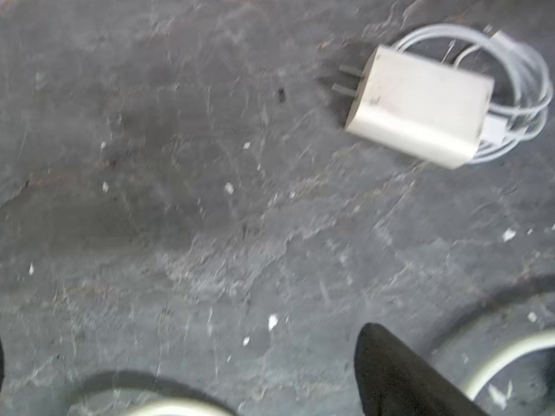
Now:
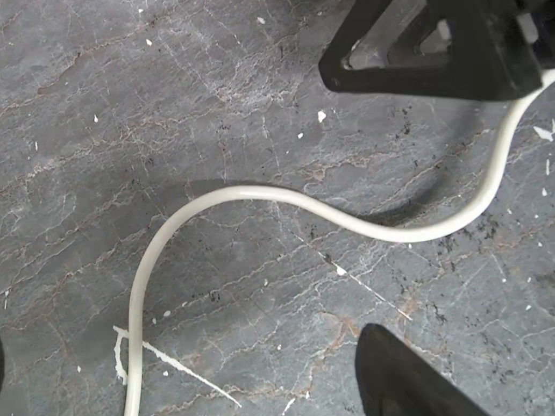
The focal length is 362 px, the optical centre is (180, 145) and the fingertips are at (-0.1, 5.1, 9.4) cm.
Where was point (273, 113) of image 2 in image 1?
[222, 307]
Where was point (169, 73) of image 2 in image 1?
[120, 231]
